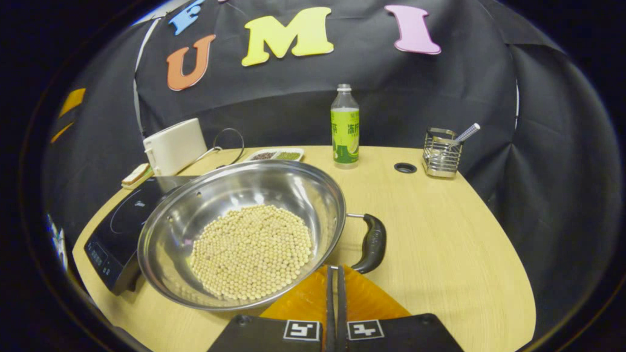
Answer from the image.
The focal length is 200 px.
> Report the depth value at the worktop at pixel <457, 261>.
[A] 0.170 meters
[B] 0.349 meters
[A] 0.170 meters
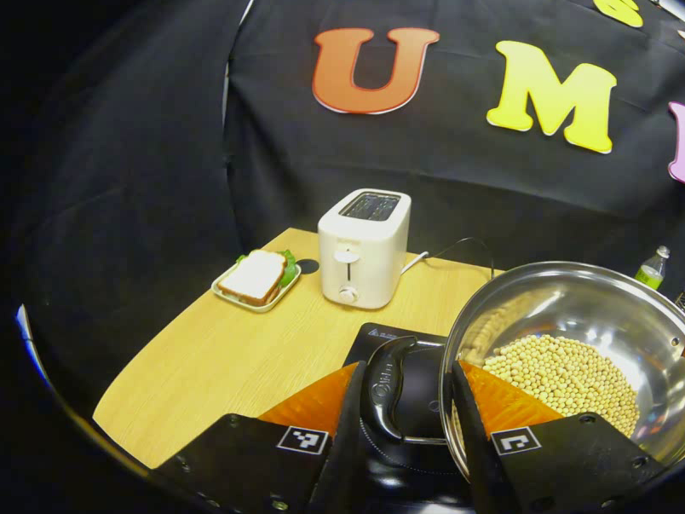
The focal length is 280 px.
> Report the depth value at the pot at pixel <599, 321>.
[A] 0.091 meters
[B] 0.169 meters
[B] 0.169 meters
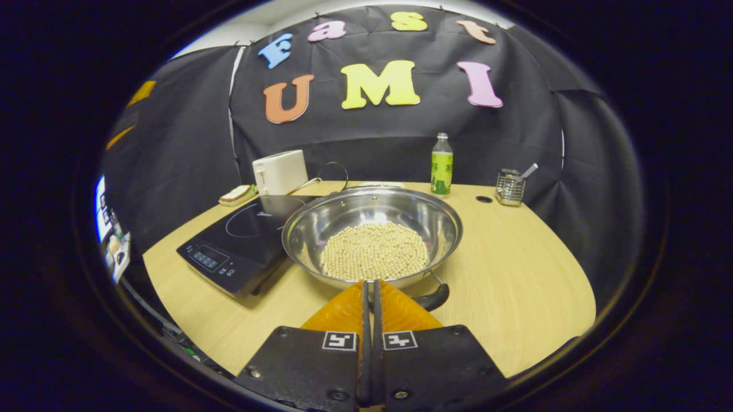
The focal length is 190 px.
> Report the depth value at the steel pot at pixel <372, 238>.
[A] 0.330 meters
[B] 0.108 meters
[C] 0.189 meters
[A] 0.330 meters
